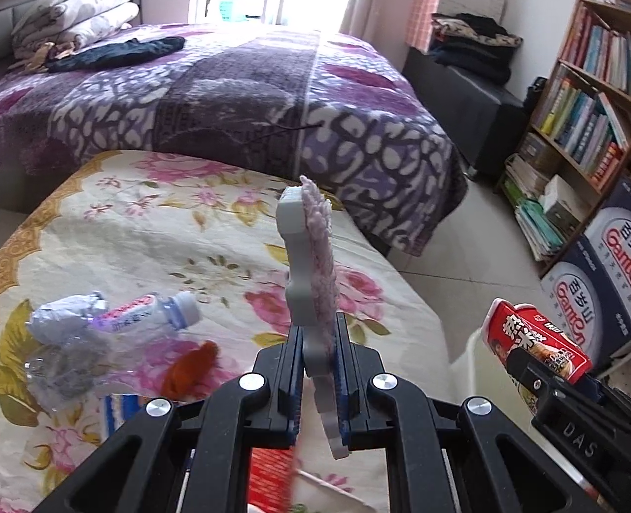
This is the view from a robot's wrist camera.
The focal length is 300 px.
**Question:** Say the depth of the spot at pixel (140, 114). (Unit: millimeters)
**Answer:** 427 mm

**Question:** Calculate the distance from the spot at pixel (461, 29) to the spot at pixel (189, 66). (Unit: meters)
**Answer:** 1.489 m

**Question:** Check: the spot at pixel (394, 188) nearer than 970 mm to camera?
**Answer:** Yes

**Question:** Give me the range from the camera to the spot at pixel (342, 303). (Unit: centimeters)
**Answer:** 32.1 cm

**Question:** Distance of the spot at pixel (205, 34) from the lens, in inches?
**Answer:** 36.7 in

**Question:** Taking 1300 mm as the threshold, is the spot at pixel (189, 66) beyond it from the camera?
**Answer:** No

